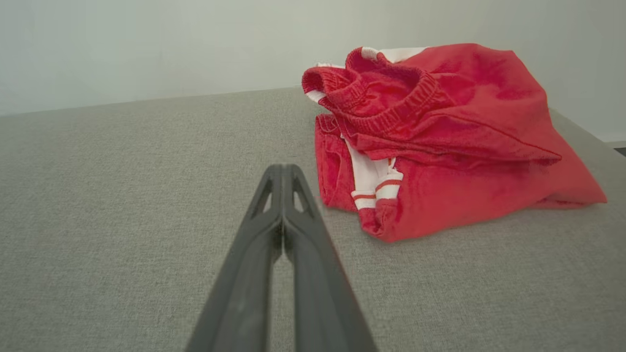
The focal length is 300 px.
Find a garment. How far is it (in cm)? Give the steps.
Pixel: (440, 137)
Opposite edges: (316, 156), (549, 112)
Apparent span = sqrt((549 - 316)^2 + (156 - 112)^2) = 237 px
Physical span ≈ 18.5 cm
Distance = focal length * physical span / apparent span = 300 * 18.5 / 237 = 23.4 cm
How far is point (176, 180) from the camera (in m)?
0.27
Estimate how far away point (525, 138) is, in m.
0.21
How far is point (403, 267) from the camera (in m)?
0.20
